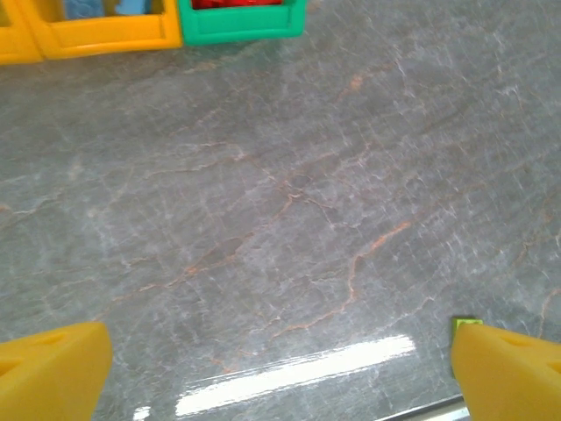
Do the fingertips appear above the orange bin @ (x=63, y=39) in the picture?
no
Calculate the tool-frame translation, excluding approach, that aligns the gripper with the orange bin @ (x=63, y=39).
left 0.189 m / up 0.077 m
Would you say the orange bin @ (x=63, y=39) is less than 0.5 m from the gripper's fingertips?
yes
